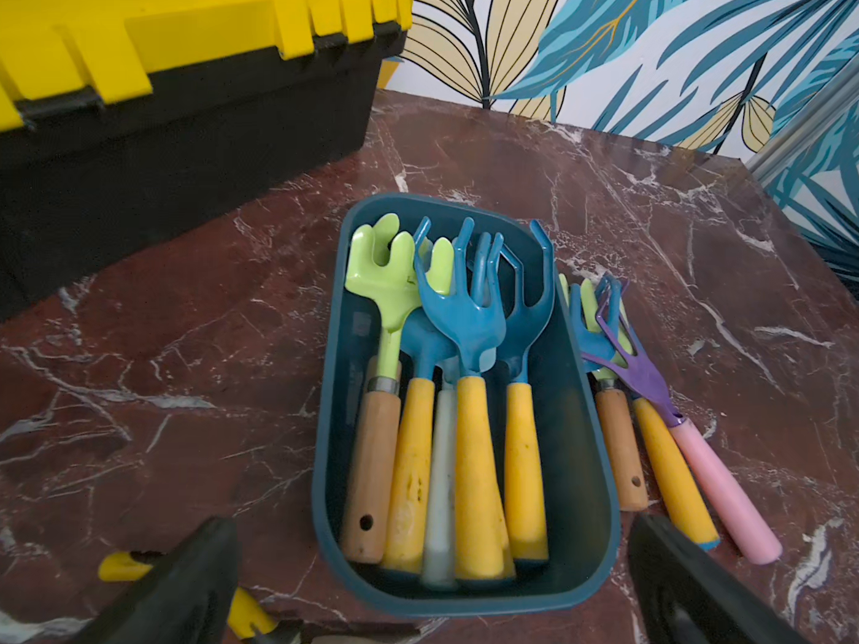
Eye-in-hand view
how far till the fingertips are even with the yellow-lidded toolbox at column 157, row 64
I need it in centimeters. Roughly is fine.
Depth-wise, along the approach, the yellow-lidded toolbox at column 157, row 64 lies in front of the fingers by 16 centimeters.
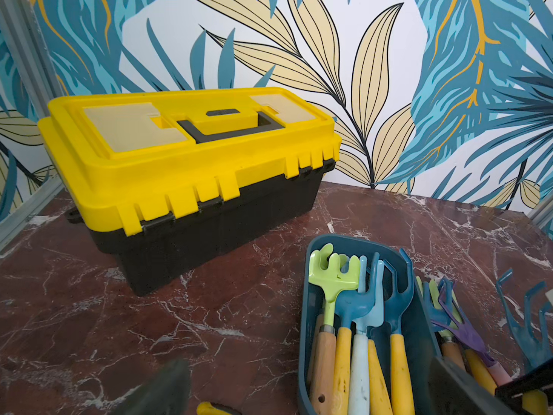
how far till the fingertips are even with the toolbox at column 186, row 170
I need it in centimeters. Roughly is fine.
Depth-wise, along the approach, the toolbox at column 186, row 170 lies in front of the fingers by 19 centimeters.
